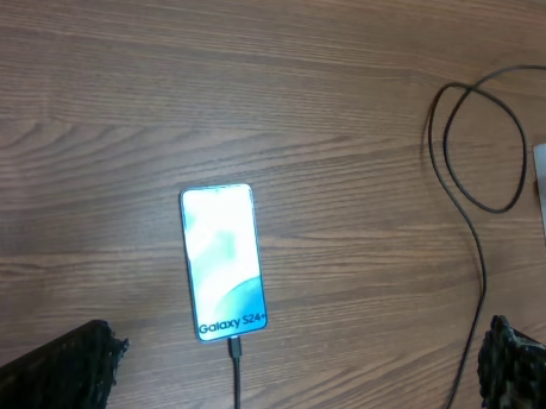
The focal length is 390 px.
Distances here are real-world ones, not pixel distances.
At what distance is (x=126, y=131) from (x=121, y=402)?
263 millimetres

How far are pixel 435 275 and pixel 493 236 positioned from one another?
126mm

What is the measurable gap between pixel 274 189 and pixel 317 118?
10.7cm

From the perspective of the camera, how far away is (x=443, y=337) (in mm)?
506

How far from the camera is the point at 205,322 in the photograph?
0.399m

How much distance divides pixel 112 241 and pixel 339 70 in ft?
1.102

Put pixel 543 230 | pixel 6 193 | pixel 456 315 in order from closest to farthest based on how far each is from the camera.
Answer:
1. pixel 6 193
2. pixel 456 315
3. pixel 543 230

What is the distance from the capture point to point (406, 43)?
534mm

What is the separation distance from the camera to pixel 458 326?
0.517 meters

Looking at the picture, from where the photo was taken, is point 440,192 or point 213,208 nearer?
point 213,208

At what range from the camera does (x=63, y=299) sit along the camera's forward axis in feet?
1.211

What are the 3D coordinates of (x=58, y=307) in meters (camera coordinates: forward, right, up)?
(0.367, -0.195, -0.094)

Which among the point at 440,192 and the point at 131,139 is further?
the point at 440,192

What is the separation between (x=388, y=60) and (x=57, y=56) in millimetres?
393

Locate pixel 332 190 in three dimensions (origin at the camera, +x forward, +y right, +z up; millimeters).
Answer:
(472, 74, 17)

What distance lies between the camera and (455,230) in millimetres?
531

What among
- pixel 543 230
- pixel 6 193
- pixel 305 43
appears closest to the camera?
pixel 6 193

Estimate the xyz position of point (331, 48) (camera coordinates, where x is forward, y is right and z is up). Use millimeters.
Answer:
(492, 75, 201)

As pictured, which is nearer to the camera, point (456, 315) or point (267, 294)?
point (267, 294)

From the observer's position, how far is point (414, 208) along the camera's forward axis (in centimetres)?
51.0

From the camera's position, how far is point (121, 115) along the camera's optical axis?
1.317 feet

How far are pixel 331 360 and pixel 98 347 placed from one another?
15.85 inches

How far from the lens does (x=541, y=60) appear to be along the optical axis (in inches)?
24.92
